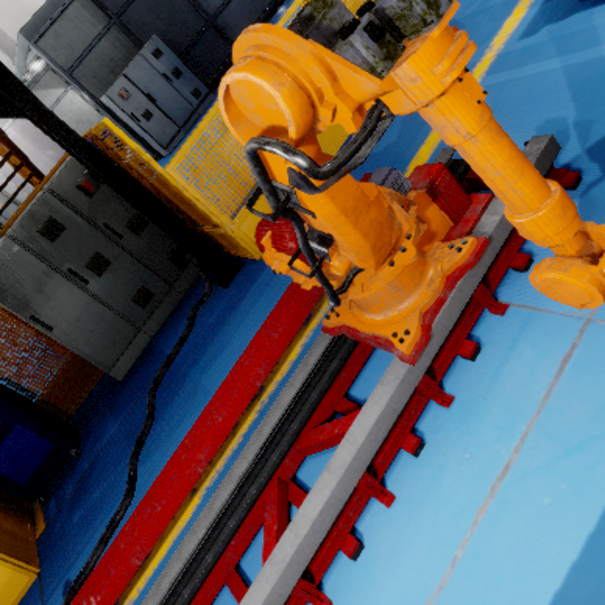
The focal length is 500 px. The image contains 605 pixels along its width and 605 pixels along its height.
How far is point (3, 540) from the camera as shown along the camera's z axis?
4871 millimetres

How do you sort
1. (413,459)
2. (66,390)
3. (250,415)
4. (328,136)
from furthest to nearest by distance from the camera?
(66,390) → (328,136) → (250,415) → (413,459)

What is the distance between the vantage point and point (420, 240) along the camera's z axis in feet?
10.3

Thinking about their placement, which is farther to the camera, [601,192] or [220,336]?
[220,336]

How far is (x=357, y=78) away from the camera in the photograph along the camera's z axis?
4.80 feet

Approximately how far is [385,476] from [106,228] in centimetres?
439

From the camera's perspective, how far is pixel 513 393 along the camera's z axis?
2.88 meters

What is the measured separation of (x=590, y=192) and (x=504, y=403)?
4.79 ft

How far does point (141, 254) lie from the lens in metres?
6.11

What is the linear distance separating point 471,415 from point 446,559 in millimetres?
741

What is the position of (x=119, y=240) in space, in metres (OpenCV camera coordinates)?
(-2.31, -0.77, 5.92)

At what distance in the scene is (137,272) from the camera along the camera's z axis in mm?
6127

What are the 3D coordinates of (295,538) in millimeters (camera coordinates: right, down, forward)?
(-61, 1225, 2708)

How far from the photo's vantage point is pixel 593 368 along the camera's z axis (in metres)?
2.71

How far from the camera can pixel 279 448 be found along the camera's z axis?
3281 mm

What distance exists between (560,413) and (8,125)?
878 inches

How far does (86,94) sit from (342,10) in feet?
41.0

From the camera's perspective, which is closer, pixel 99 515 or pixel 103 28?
pixel 99 515

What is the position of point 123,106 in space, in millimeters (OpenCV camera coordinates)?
(-4532, -4951, 11787)

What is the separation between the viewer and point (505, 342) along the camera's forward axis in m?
3.09

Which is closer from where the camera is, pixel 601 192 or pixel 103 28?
pixel 601 192

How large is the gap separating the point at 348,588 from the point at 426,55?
260 cm

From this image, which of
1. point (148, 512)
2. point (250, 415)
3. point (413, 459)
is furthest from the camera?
point (250, 415)
